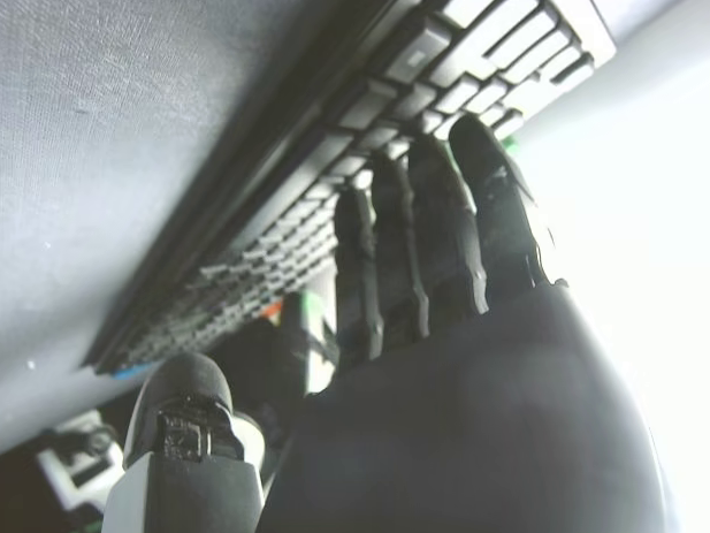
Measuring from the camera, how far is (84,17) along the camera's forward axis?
0.274ft

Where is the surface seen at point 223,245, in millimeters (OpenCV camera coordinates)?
(-69, -11, 206)

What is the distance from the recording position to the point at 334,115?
0.142 meters

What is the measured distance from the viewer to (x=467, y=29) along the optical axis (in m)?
0.126

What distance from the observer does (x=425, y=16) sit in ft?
0.382

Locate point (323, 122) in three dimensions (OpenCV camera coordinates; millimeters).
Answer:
(-11, -53, 145)

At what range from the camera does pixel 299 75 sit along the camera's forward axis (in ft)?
0.438

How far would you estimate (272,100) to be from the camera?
0.144m

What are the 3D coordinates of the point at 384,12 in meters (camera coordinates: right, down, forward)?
(0.009, -0.073, 0.112)

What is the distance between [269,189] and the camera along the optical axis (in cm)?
17.3

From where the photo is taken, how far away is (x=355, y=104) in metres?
0.137

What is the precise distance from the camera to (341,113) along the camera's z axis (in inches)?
5.52

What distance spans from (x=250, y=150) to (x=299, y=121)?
28mm
